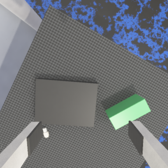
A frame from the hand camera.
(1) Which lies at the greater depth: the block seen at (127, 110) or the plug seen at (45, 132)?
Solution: The plug
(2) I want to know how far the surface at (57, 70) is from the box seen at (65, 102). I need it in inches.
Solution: About 4.7 inches
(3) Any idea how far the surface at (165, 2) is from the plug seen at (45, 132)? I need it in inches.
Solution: About 56.3 inches
